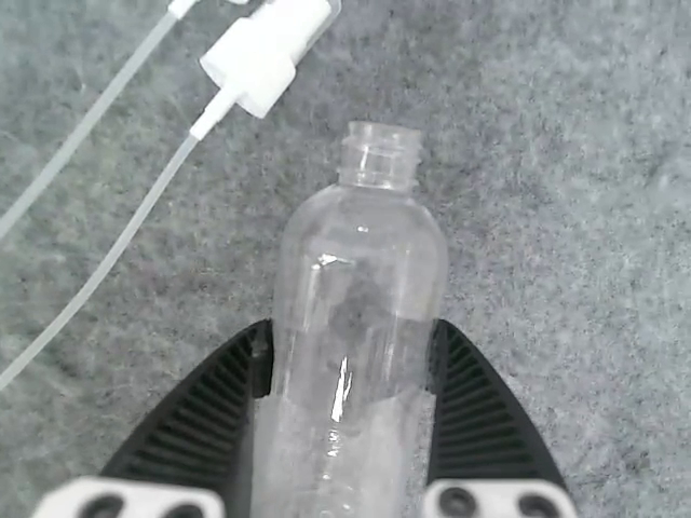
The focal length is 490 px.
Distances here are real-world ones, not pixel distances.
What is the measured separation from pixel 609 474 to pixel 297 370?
16.0 centimetres

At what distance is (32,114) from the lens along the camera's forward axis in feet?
0.472

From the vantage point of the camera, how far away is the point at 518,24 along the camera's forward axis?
0.582 ft

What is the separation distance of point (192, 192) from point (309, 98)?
0.049 meters

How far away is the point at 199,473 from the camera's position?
0.084m

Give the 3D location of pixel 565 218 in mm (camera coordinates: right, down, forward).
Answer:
(82, -16, 191)

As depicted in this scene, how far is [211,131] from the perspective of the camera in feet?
0.511

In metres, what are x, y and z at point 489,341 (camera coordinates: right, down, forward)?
(0.052, 0.032, 0.189)

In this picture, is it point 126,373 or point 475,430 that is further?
point 126,373

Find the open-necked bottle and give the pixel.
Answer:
(356, 314)

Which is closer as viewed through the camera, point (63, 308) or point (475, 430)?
point (475, 430)

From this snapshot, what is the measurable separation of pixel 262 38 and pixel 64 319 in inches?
4.14

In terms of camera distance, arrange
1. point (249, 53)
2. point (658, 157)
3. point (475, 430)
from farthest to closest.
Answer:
point (658, 157), point (249, 53), point (475, 430)

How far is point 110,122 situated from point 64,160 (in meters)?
0.018

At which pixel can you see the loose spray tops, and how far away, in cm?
(266,49), 14.3 cm

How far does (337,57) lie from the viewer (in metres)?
0.163

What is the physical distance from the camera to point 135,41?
14.8cm

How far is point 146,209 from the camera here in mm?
154

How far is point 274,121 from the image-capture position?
0.527 ft
